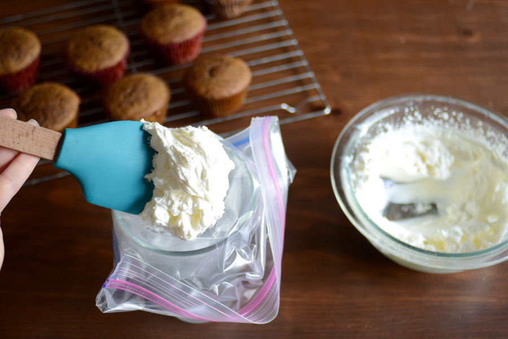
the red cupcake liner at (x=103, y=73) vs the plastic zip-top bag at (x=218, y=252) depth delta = 0.22 metres
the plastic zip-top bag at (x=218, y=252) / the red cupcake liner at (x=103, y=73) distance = 0.31 metres
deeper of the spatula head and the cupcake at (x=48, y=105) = the cupcake
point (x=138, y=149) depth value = 0.52 metres
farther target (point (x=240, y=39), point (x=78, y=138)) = point (x=240, y=39)
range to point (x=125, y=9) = 0.84 metres
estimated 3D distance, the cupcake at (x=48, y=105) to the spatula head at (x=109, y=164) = 0.22 metres
